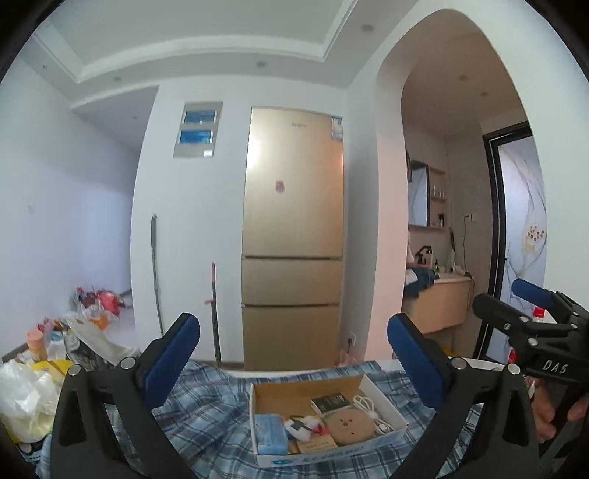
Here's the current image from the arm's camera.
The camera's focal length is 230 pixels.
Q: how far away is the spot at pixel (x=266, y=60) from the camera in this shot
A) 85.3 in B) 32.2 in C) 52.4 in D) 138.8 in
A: C
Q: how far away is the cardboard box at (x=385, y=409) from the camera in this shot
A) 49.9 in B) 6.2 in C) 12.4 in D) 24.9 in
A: C
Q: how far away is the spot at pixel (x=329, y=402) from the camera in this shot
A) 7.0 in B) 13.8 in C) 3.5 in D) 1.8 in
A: B
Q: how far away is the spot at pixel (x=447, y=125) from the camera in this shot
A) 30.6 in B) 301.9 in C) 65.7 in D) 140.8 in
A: C
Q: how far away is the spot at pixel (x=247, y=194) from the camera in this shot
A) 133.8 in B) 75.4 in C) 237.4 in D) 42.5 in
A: D
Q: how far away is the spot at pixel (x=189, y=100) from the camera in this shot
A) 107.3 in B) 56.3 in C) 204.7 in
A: B
